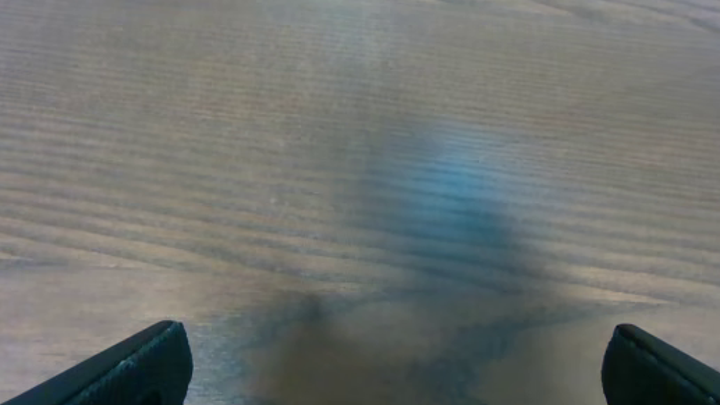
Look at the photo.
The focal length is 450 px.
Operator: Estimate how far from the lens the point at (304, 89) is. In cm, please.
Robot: 23.4
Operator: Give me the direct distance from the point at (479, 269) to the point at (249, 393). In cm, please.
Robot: 10.2
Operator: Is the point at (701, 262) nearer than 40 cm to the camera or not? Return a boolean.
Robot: true
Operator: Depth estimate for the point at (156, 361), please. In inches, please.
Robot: 3.4
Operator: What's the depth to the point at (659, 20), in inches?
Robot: 10.6
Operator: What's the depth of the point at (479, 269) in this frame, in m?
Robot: 0.192
